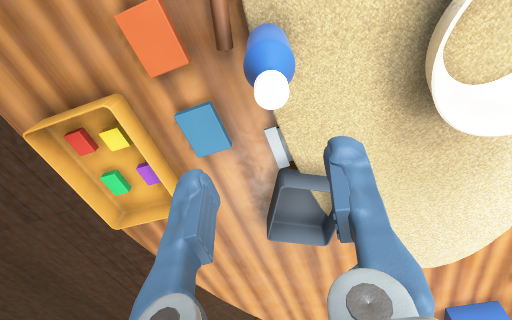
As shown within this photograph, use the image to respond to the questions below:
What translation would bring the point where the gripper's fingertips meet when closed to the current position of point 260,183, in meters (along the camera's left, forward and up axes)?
(-0.003, 0.362, -0.036)

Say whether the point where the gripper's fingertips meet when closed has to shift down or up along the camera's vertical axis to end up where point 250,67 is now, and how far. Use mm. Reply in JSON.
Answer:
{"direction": "up", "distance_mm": 92}

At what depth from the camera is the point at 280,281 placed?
0.68m

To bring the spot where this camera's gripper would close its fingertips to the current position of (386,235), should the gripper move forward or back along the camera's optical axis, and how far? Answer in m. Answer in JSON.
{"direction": "back", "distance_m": 0.051}

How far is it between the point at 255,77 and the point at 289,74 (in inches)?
1.32

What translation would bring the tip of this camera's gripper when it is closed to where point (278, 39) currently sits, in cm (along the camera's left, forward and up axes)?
(-1.6, 13.1, 12.2)

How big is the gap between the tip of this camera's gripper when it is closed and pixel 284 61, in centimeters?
15.1

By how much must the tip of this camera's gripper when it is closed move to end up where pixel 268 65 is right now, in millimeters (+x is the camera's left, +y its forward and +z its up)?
(-5, 106, 88)

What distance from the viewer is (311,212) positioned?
52.2cm

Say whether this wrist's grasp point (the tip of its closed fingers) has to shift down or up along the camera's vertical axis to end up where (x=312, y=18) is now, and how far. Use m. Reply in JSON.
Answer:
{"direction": "up", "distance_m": 0.175}

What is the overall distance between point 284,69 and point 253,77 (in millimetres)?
29

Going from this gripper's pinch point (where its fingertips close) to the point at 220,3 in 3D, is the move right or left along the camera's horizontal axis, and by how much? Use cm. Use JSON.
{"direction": "left", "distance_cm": 4.6}

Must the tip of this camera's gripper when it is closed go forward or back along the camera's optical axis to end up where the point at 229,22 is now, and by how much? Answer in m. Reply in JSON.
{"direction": "forward", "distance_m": 0.199}

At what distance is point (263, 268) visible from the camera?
64.3 cm

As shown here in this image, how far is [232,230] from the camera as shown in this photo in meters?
0.56

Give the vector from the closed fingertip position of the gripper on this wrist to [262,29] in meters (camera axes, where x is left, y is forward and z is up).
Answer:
(-0.001, 0.171, 0.150)

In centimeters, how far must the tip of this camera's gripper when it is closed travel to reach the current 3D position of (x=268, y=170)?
34.5

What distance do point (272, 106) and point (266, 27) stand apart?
0.14 metres

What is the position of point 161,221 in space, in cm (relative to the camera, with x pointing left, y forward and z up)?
(19.5, 54.9, -12.7)

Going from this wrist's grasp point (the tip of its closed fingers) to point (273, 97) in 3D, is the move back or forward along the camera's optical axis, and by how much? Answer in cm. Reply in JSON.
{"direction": "forward", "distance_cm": 8.7}
